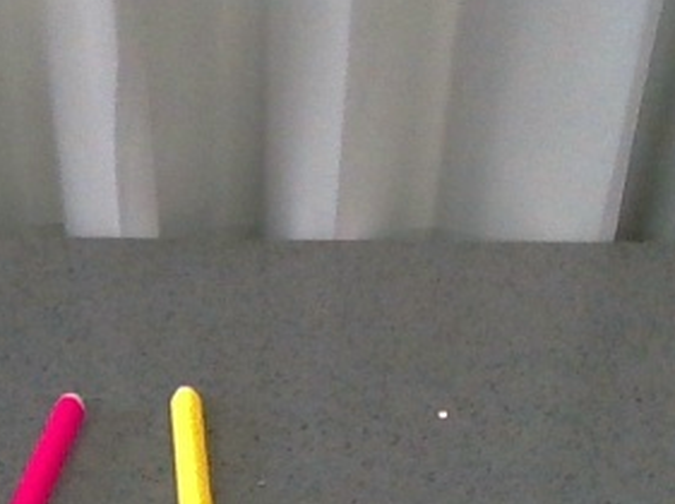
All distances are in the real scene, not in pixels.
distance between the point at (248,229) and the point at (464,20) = 21.3 cm
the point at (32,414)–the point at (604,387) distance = 30.8 cm
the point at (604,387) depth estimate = 54.9 cm
